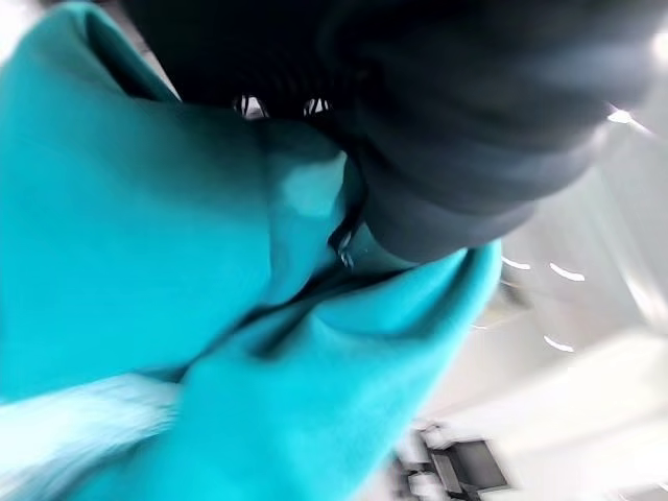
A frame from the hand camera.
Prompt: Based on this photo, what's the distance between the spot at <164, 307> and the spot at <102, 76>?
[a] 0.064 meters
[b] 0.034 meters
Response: a

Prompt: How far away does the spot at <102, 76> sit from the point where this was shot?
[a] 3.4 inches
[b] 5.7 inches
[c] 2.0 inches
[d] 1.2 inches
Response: a

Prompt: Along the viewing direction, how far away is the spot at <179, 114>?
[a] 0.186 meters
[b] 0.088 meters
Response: b

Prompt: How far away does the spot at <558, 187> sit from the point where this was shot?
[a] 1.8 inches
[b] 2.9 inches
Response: b

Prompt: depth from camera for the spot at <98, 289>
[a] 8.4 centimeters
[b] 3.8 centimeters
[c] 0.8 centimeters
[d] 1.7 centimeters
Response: a

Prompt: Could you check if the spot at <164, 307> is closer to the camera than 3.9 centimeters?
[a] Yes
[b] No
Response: b

